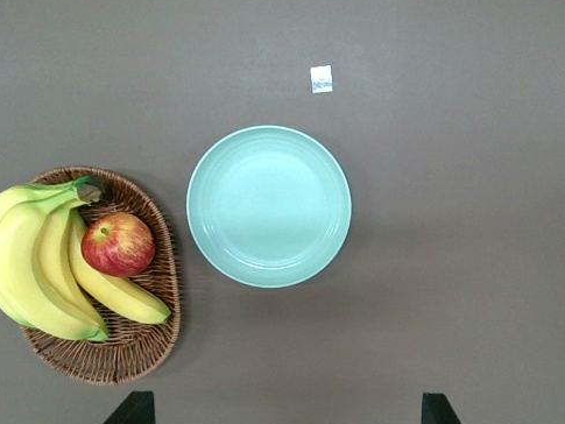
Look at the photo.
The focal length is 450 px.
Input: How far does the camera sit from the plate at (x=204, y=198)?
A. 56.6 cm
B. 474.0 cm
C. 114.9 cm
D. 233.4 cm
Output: A. 56.6 cm
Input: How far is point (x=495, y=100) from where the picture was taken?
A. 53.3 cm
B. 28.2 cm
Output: A. 53.3 cm
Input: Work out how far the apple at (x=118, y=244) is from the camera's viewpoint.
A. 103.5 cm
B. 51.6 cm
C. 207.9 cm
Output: B. 51.6 cm
